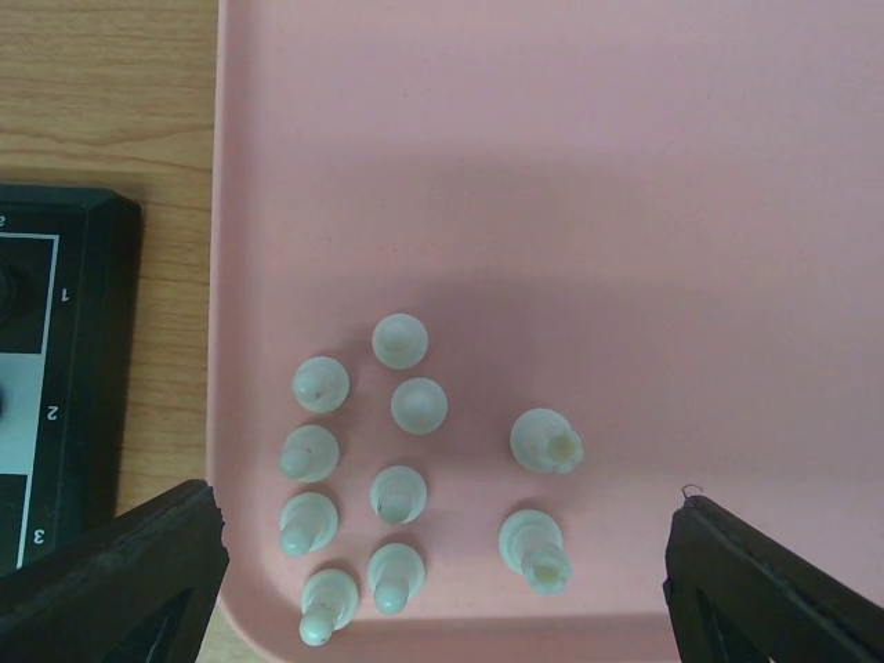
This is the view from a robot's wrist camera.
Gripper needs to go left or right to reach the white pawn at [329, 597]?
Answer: left
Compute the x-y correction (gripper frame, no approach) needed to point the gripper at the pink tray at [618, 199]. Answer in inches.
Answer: 2.0 in right; 1.4 in up
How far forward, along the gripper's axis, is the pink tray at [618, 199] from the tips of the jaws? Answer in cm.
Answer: 9.4 cm
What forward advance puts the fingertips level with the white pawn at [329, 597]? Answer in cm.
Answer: 2.6 cm
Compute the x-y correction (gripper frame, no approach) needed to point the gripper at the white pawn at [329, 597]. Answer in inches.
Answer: 1.2 in left; 2.1 in down
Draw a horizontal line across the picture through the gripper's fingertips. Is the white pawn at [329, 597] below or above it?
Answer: below
